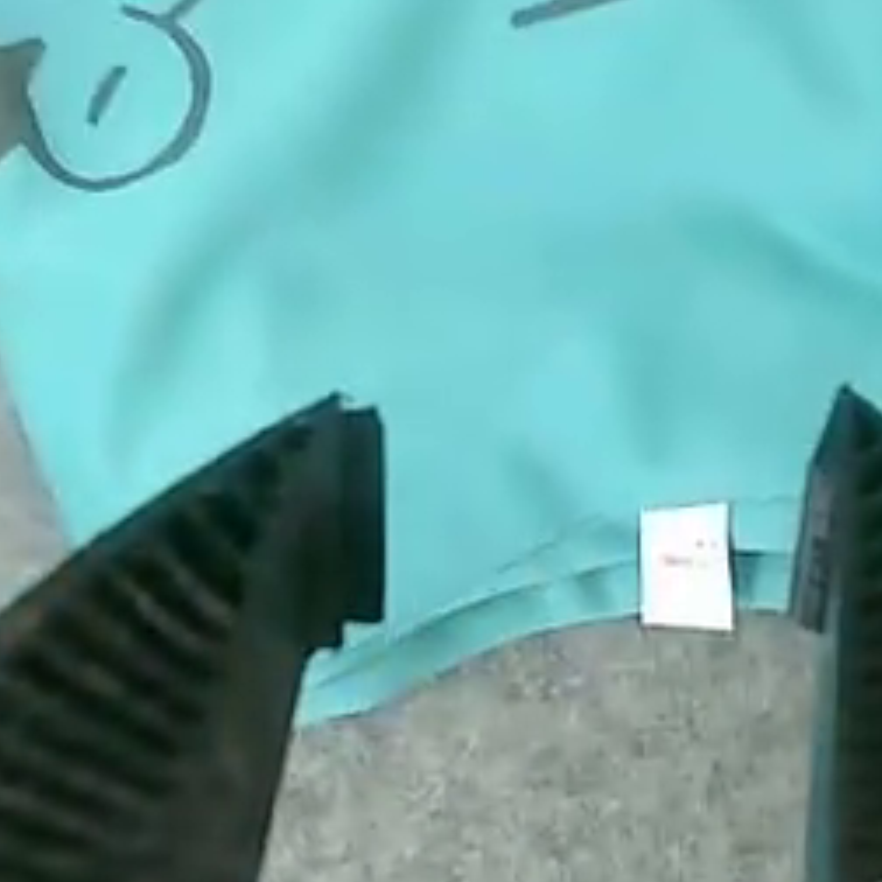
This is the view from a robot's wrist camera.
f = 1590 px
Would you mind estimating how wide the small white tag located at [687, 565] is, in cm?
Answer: Approx. 1.3 cm.
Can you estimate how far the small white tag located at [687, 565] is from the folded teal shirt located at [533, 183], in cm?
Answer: Approx. 5.9 cm.
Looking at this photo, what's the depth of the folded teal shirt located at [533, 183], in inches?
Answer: Approx. 8.9 in.
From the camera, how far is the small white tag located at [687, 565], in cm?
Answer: Approx. 22.6 cm.
